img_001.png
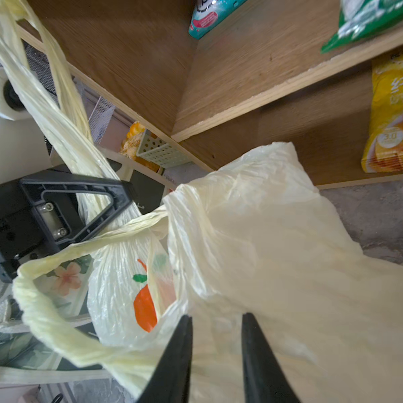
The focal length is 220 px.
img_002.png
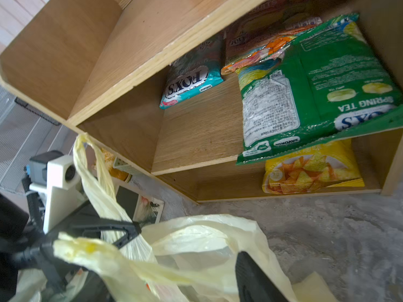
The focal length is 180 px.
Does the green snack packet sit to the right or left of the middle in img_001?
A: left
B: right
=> B
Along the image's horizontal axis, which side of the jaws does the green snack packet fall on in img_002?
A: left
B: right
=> B
